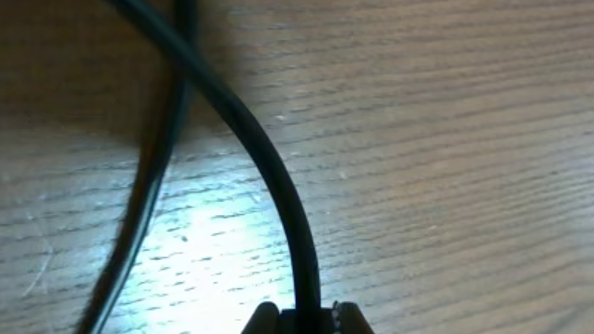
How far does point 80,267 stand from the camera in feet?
0.40

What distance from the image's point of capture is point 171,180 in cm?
12.0

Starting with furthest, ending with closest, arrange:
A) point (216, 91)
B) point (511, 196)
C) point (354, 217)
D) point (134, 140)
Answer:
point (511, 196)
point (354, 217)
point (134, 140)
point (216, 91)

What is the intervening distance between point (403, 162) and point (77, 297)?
9.6cm

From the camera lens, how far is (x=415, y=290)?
0.17m

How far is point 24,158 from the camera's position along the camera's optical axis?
0.11 metres

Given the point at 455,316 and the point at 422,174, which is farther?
the point at 455,316

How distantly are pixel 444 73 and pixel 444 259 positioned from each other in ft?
0.21

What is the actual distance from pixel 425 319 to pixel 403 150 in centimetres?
6.9

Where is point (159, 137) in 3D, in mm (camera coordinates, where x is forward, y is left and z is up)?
(115, 32, 7)

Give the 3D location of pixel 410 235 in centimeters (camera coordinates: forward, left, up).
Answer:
(15.5, -3.7, -2.2)

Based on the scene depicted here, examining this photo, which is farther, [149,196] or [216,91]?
[149,196]

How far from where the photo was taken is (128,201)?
118mm

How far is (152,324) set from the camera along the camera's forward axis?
134 millimetres

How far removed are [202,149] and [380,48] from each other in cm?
5.3

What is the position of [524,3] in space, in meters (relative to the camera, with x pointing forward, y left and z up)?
(0.138, -0.067, 0.048)

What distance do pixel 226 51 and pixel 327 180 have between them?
0.05 metres

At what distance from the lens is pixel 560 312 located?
202 mm

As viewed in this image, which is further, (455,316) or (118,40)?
(455,316)

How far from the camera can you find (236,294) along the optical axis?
0.14 metres

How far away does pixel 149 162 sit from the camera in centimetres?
11.7

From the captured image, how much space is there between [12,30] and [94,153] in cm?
3.0

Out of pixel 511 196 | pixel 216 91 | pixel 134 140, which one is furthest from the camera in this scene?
pixel 511 196
